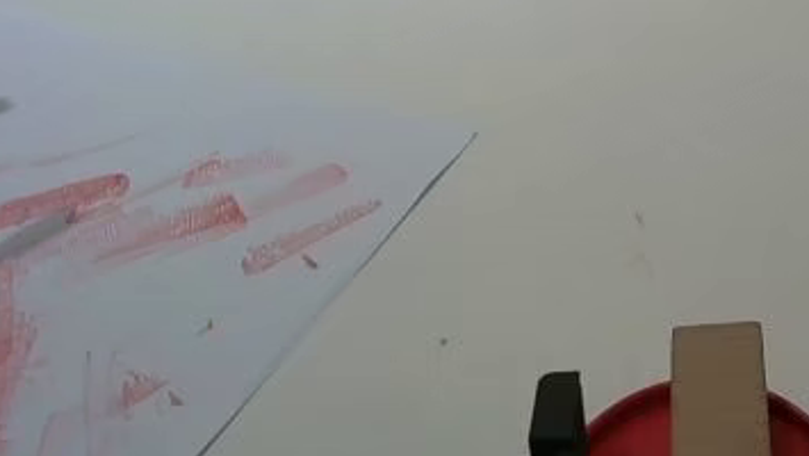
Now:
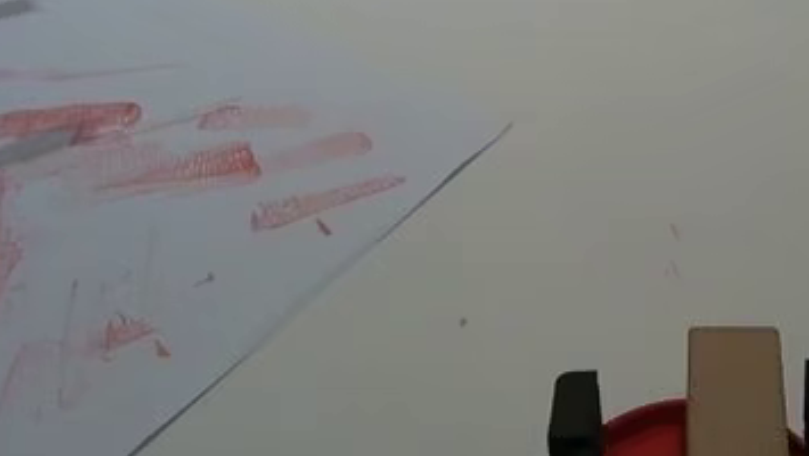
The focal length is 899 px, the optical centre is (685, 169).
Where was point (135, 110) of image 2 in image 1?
[123, 180]
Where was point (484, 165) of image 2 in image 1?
[456, 178]
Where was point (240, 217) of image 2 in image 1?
[232, 266]
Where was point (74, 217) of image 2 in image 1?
[79, 291]
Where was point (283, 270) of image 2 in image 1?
[278, 308]
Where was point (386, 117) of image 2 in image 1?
[358, 147]
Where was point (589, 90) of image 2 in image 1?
[549, 88]
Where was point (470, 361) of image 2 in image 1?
[461, 366]
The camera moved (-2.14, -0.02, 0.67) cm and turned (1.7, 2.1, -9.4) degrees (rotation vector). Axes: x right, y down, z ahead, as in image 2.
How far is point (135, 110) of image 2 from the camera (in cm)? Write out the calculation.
In image 1: (123, 180)
Lens distortion: small
With the camera's turn undone = (123, 180) rotated by (-1.7, -2.1, 9.4) degrees = (80, 110)
Disparity in x = 80 - 135 = -55 px
Pixels from centre = 80 - 685 = -605 px
Depth = (focal length * move right - pixels from centre * move ahead) / disparity = (899 * (-2.14) - (-605) * 0.67) / (-55) = (-1923.86 - (-405.35)) / (-55) = -1518.51 / (-55) = 27.6 cm
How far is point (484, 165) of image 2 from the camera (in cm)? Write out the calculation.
In image 1: (456, 178)
Lens distortion: small
With the camera's turn undone = (456, 178) rotated by (-1.7, -2.1, 9.4) degrees = (420, 164)
Disparity in x = 420 - 484 = -64 px
Pixels from centre = 420 - 685 = -265 px
Depth = (focal length * move right - pixels from centre * move ahead) / disparity = (899 * (-2.14) - (-265) * 0.67) / (-64) = (-1923.86 - (-177.55)) / (-64) = -1746.31 / (-64) = 27.3 cm
